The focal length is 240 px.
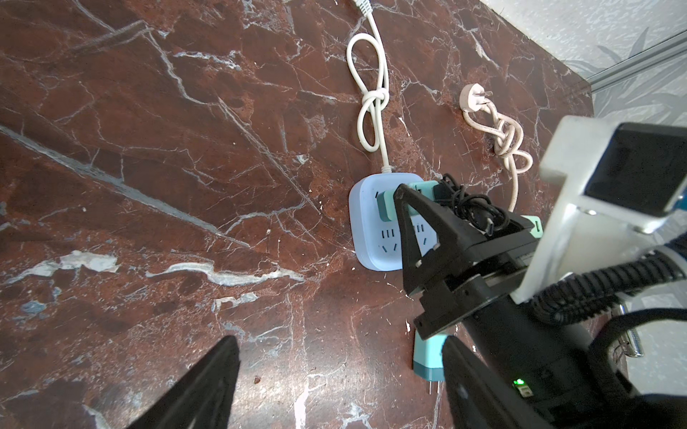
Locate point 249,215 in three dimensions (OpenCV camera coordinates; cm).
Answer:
(-8.6, 0.2, 22.5)

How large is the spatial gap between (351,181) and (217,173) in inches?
5.39

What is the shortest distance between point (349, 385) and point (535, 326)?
0.18 metres

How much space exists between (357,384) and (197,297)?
0.18m

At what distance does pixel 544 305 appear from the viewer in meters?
0.12

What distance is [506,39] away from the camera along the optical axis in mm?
466

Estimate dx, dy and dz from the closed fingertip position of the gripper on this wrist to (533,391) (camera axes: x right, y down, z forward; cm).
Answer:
(10.1, 3.6, 3.1)

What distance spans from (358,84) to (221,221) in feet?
0.71

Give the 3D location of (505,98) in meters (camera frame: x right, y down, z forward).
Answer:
(0.298, -0.197, 0.439)

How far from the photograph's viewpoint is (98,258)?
0.581ft

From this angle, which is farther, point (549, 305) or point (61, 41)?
point (61, 41)

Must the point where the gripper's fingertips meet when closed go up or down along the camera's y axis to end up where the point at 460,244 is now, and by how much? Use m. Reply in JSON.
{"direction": "up", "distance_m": 0.034}

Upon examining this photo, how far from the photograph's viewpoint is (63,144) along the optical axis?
0.18m

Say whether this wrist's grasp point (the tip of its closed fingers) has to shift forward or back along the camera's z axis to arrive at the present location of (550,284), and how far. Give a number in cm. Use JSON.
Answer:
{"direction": "forward", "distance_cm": 3.3}

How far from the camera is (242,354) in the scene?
0.684 ft

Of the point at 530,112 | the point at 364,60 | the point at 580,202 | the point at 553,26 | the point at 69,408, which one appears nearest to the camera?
the point at 580,202

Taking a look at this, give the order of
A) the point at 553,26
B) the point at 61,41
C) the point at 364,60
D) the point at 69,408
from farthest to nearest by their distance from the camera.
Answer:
the point at 553,26 > the point at 364,60 > the point at 61,41 > the point at 69,408

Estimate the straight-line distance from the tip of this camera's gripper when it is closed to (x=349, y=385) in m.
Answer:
0.19

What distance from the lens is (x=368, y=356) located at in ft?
0.85

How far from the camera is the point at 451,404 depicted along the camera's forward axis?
8.7cm

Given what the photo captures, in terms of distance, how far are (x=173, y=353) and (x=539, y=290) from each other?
25.2cm

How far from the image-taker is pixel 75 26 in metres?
0.19

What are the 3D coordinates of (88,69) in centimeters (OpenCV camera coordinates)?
(-19.9, -10.6, 18.9)

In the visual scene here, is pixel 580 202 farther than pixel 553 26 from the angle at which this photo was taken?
No

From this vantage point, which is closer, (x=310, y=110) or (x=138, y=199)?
(x=138, y=199)

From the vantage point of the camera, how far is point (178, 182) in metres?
0.20

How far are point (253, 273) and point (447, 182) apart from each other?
188mm
